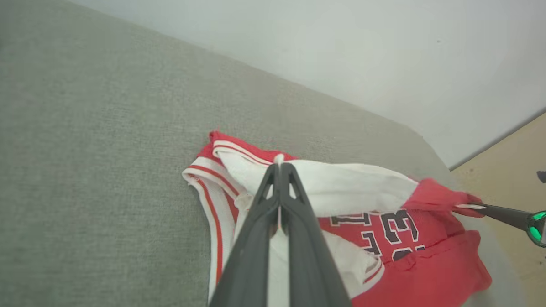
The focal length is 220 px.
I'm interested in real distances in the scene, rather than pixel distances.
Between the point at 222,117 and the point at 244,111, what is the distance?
37 millimetres

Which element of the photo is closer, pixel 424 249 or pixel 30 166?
pixel 30 166

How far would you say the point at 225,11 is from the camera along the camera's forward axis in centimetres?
45.1

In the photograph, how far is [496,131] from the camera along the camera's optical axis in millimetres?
1016

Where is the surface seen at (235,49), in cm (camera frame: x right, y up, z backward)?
(-8.4, 23.5, -51.0)

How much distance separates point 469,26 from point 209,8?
2.222 feet

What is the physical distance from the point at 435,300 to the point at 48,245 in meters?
0.342

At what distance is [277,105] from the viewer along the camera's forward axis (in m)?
0.331

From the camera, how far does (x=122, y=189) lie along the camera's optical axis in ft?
0.505

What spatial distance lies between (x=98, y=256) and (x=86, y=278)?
0.49 inches

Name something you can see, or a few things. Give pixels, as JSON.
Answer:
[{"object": "white sleeve", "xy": [349, 186]}]

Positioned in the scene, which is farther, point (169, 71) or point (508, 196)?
point (508, 196)

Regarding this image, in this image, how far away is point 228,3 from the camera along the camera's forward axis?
0.442 m

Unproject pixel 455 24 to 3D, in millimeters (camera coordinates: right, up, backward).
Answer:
(484, 344, -567)

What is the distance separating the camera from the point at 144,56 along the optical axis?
10.16 inches

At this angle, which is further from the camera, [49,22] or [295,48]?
[295,48]

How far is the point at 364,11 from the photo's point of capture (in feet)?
1.657

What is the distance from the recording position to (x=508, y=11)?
0.558m
